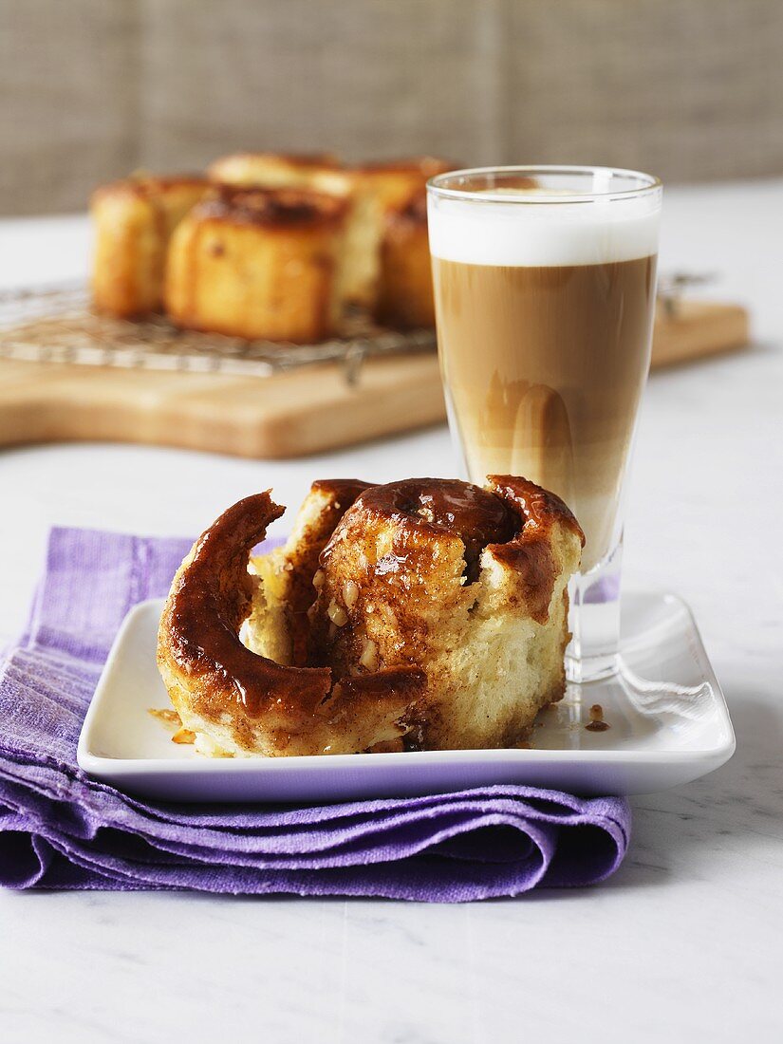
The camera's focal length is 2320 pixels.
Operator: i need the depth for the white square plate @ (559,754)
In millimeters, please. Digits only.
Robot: 555
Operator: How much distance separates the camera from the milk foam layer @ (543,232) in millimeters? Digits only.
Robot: 682
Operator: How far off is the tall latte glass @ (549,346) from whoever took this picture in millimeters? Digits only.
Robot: 690
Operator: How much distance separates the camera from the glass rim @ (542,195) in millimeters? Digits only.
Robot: 706
